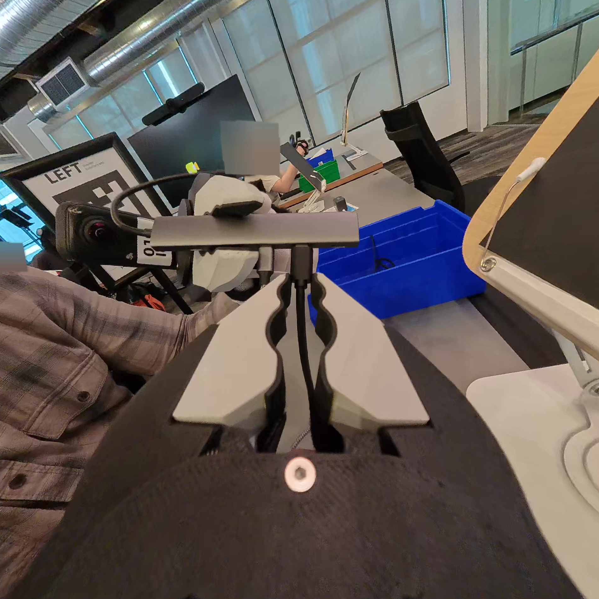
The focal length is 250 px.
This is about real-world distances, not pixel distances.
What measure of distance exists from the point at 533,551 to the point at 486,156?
4070 mm

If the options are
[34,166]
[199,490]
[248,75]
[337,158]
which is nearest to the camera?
[199,490]

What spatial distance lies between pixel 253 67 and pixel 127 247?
531.2 centimetres

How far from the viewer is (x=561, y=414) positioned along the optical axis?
9.64 inches

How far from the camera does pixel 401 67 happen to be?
3.948 meters

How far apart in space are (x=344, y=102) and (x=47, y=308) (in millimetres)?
5198

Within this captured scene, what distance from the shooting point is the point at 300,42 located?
3.857 meters

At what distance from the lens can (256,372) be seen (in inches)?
2.97

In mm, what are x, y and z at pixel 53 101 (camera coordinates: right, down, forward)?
(-3541, -2843, 3656)

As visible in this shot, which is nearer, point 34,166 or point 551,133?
point 551,133

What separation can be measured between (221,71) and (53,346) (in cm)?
501.0

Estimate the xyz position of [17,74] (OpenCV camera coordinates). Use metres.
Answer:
(-3.850, -3.059, 3.473)

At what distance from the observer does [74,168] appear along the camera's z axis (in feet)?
1.928

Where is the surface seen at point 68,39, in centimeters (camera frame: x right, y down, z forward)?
(-310.8, -348.3, 342.3)

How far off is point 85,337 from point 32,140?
6.444 meters

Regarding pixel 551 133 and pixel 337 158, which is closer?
pixel 551 133

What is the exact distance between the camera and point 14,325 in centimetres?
31.1

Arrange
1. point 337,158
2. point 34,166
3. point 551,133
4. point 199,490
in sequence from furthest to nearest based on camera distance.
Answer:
point 337,158 > point 34,166 > point 551,133 > point 199,490

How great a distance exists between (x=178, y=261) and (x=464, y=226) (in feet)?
1.455

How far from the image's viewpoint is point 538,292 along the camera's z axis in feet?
0.502

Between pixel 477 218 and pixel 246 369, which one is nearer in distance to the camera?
pixel 246 369

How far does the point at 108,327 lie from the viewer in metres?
0.388

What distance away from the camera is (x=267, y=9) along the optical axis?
3.683m
